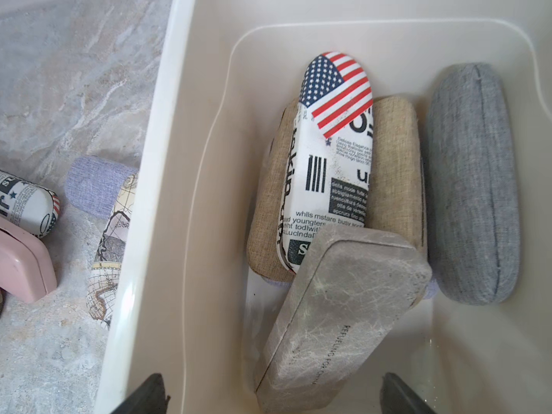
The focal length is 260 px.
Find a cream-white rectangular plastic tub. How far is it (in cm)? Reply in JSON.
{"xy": [147, 199], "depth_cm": 11.8}
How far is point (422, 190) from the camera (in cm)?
19.4
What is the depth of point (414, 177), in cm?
18.8
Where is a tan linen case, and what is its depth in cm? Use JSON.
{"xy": [395, 171], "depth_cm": 19.5}
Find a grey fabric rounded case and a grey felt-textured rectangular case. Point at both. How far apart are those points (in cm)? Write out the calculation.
Grey fabric rounded case: pixel (472, 184), depth ~ 16.6 cm
Grey felt-textured rectangular case: pixel (343, 312), depth ~ 15.7 cm
Offset in the image plane ~ 11.3 cm
Depth offset = 16.6 - 15.7 = 0.9 cm
Distance = sqrt(offset in the image plane**2 + depth offset**2) = sqrt(11.3**2 + 0.9**2) = 11.3 cm
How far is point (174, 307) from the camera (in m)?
0.14
